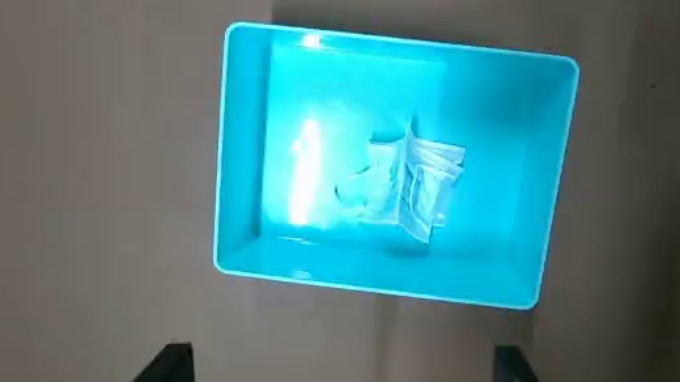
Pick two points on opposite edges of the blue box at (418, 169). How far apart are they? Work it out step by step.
Physical size ≈ 32.8 cm
Endpoints: (219, 148), (558, 185)
Size in pixels = √((558 − 219)² + (185 − 148)²) = 341 px
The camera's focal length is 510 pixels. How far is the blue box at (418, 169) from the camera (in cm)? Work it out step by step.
Distance from the camera = focal length × physical size / size in pixels = 510 × 32.8 / 341 = 49.1 cm
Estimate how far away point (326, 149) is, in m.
0.580
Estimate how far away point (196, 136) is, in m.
0.583
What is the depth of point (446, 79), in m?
0.558
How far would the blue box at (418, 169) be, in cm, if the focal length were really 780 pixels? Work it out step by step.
Distance from the camera = focal length × physical size / size in pixels = 780 × 32.8 / 341 = 75.0 cm
